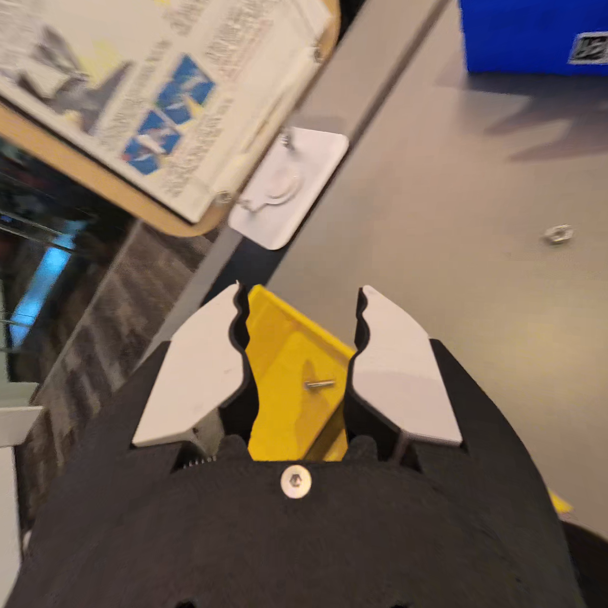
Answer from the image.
How far is the loose nut at (558, 233) from the small metal bolt at (319, 384)?
about 0.294 m

is the blue box at (533, 36) closer than 0.2 m to the camera
no

farther from camera: the yellow box at (293, 378) or the loose nut at (558, 233)?
the yellow box

Please estimate how far the yellow box at (293, 378) lies from the blue box at (533, 36).
about 0.470 m

Give the 3D distance separating pixel (189, 176) and pixel (237, 129).
about 0.077 m

Distance of the small metal bolt at (319, 384) from the lens?
about 0.315 m

